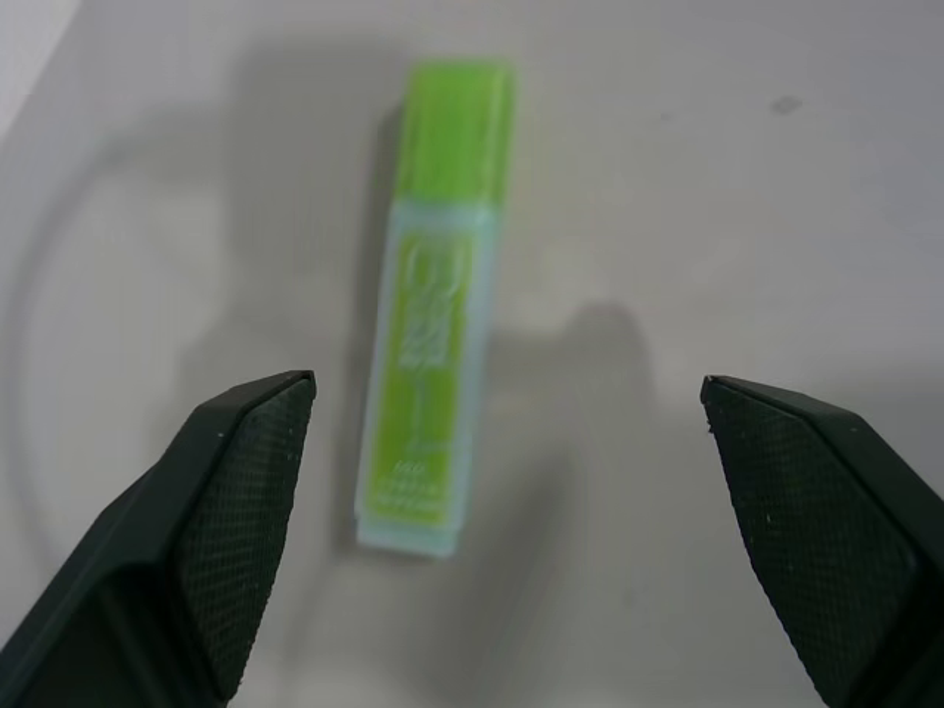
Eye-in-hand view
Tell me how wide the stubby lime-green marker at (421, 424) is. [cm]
2.4 cm.
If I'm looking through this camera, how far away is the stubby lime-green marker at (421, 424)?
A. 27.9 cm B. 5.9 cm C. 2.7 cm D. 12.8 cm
D
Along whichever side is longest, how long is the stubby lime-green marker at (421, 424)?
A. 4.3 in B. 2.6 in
A
